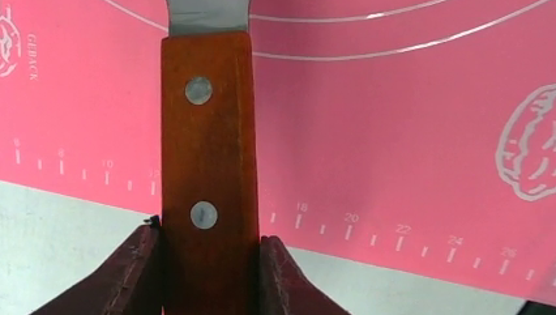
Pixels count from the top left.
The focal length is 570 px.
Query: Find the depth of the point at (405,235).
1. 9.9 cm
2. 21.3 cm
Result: 2
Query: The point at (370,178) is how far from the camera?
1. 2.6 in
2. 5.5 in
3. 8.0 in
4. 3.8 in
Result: 3
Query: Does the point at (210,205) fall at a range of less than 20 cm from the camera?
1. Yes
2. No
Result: 1
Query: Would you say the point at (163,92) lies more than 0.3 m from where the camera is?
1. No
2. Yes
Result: 1
